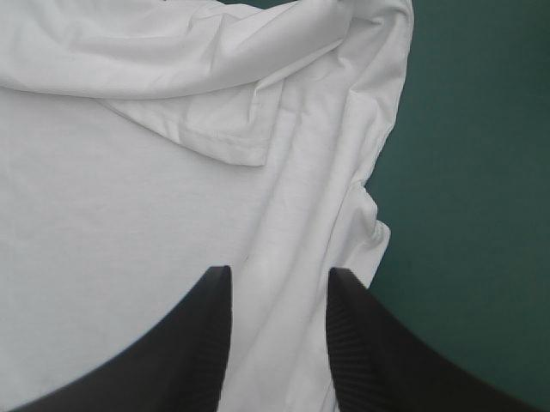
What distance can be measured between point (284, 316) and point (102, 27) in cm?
29.7

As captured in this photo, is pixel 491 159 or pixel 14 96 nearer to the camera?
pixel 491 159

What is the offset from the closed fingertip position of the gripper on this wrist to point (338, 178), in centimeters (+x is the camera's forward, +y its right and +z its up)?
(20.5, 4.8, 3.8)

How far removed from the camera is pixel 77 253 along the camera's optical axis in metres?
0.367

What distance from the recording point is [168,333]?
83mm

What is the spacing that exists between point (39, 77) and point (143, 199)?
147 millimetres

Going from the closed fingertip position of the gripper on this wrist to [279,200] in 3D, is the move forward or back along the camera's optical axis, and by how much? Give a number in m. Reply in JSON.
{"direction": "forward", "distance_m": 0.211}

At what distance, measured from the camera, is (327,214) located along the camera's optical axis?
0.326 metres

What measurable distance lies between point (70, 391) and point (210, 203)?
0.283 metres

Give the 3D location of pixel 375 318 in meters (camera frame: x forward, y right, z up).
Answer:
(0.090, 0.021, -0.028)

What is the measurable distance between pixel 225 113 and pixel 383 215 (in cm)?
14.9

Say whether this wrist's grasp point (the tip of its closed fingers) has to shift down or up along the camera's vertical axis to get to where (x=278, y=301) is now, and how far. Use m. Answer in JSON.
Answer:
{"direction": "down", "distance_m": 0.057}

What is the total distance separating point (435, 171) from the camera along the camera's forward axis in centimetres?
32.3

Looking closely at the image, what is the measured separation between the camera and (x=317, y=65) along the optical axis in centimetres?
34.7

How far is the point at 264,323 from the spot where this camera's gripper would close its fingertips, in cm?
21.9

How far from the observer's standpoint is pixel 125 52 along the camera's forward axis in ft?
1.215

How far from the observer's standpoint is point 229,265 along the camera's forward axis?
339 millimetres

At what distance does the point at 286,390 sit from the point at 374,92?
0.236 m

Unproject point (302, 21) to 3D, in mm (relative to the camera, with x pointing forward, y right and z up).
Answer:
(312, 21, 120)

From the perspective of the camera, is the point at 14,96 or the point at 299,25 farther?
the point at 14,96

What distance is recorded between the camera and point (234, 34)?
1.063 feet

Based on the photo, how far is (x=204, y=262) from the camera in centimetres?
34.4

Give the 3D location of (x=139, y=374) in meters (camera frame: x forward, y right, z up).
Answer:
(0.069, -0.022, -0.030)

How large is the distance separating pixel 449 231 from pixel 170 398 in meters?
0.294
